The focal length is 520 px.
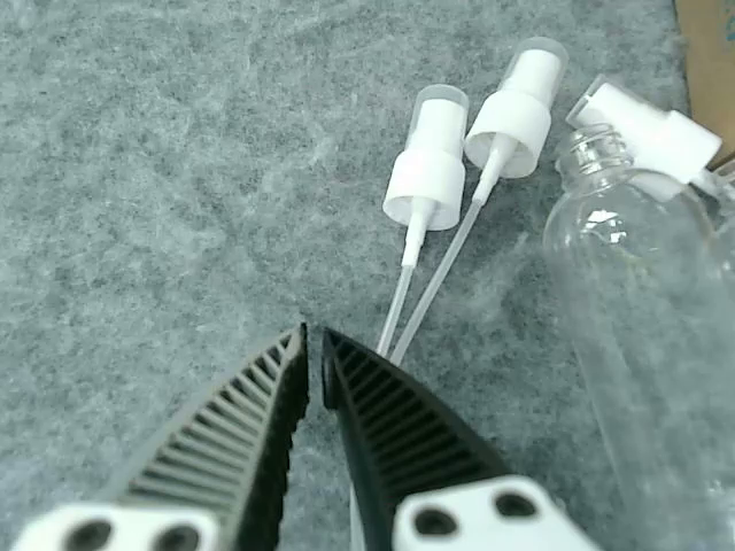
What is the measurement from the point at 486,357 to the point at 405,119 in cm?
7.9

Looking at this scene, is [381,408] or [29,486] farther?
[29,486]

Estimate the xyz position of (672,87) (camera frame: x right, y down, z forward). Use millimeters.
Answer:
(100, -64, 170)

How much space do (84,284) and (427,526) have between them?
0.416 ft

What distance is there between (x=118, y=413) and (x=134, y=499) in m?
0.074

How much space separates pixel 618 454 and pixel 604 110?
9.7 cm

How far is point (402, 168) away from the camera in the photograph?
0.145m

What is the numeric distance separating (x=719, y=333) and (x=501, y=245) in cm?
6.5

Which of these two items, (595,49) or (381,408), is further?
(595,49)

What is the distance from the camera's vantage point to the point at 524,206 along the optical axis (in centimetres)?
15.7

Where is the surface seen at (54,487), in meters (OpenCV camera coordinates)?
(-0.083, 0.055, 0.137)

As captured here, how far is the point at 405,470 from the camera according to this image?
0.267 feet

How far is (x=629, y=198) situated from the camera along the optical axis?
156 millimetres

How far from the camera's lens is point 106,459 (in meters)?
0.139

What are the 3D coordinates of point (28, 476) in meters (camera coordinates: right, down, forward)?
(-0.090, 0.052, 0.138)

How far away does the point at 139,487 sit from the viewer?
0.258 feet

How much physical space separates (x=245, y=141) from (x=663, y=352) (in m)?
0.138

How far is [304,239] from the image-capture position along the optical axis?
15.5 cm

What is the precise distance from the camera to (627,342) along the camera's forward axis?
0.145m

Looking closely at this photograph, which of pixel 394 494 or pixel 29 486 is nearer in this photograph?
pixel 394 494

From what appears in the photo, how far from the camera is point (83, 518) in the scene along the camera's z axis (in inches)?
2.70
